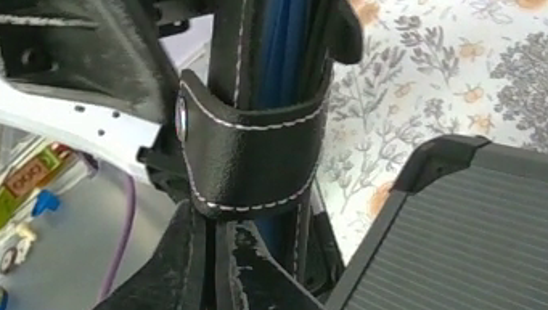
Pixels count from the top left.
<question>I'd like the distance from the camera to point (98, 270). In mm, please.</question>
<answer>776 mm.</answer>
<question>Estimate the distance from the camera to point (399, 246). In mm, please.</question>
<answer>403 mm.</answer>
<question>Work out how far point (44, 29) is from the camera's viewpoint. In mm, please.</question>
<answer>219 mm.</answer>
<question>closest to cam between point (177, 12) and point (23, 227)?</question>
<answer>Point (177, 12).</answer>
